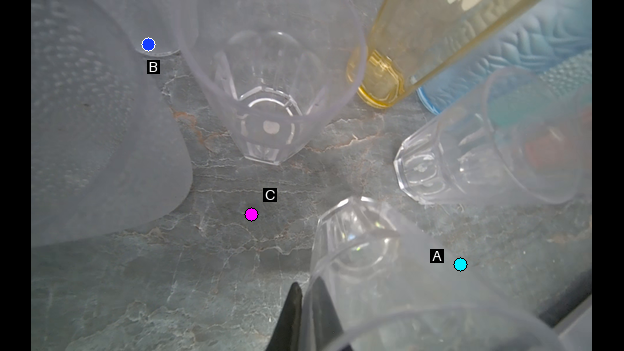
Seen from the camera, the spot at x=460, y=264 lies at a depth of 19.4 cm.
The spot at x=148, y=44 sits 15.9 cm from the camera.
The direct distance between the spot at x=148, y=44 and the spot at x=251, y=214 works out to 15.4 cm.
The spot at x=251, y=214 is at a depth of 15.3 cm.
